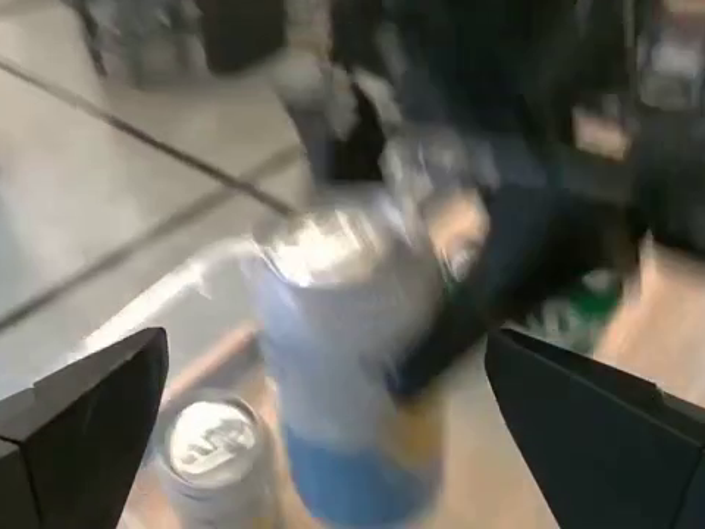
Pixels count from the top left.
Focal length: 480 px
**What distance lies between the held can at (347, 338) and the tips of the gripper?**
about 38 millimetres

